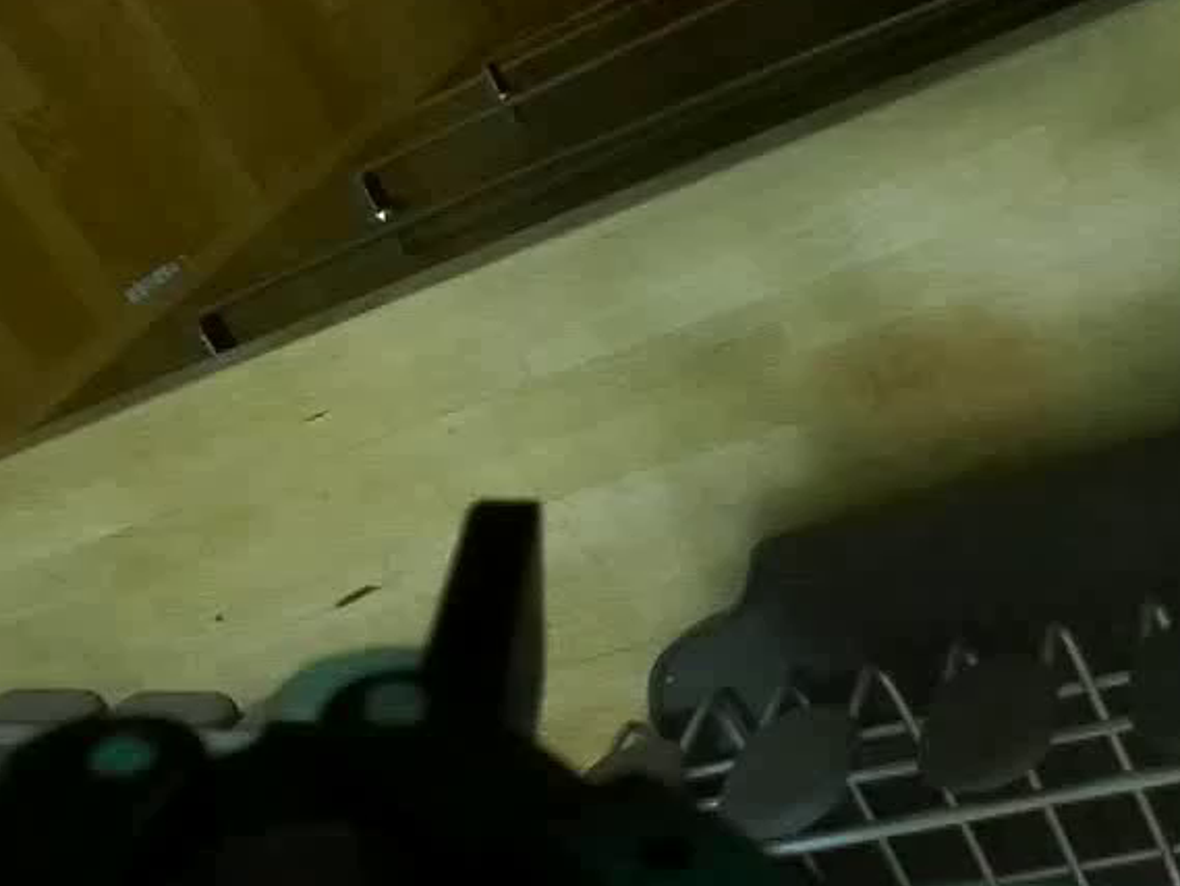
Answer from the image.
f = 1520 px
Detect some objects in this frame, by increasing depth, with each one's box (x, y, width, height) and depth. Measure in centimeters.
1. black plastic object: [921, 654, 137, 139]; 41.9 cm
2. black plastic object: [720, 705, 134, 135]; 44.0 cm

